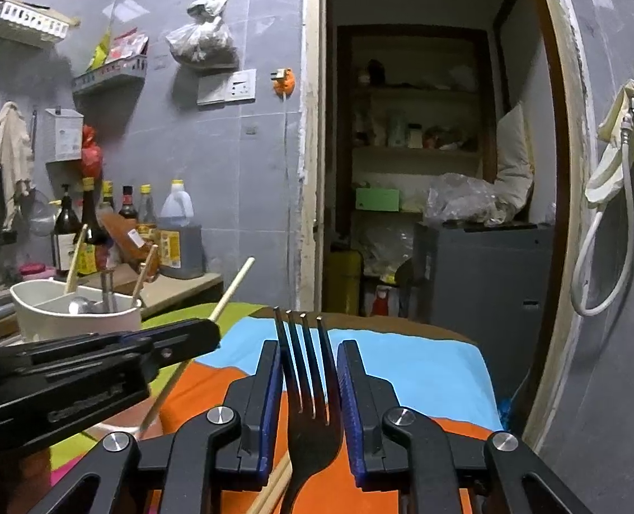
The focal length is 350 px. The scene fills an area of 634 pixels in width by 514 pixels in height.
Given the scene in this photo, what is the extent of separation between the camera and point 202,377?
35.0cm

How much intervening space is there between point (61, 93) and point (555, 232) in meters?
1.524

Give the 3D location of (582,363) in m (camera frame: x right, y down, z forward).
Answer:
(0.717, 0.282, 0.689)

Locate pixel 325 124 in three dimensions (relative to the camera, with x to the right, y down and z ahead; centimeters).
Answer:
(2.3, -33.7, 82.9)

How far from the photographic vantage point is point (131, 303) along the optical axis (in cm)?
24.5

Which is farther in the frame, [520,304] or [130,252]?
[520,304]

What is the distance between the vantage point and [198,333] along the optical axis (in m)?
0.169

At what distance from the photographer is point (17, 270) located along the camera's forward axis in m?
0.674

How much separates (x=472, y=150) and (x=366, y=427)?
209.7 centimetres

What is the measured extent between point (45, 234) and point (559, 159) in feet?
4.829

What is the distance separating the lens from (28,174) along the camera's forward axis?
2.197ft

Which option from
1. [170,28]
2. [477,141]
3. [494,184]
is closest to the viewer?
[170,28]

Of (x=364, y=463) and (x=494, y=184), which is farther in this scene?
(x=494, y=184)

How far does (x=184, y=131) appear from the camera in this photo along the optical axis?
2.790ft

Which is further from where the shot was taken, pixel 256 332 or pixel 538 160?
pixel 538 160

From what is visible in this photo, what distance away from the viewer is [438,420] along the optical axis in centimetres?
28.3

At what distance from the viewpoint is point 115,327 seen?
8.73 inches

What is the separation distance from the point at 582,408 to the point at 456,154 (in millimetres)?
1581

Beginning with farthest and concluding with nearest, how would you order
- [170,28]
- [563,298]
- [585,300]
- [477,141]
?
[477,141] > [170,28] > [563,298] > [585,300]

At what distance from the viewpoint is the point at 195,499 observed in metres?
0.051

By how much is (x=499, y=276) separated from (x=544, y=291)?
20.9cm

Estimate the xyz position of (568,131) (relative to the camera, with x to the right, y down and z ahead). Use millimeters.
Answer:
(664, -331, 682)

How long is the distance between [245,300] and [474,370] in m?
0.637
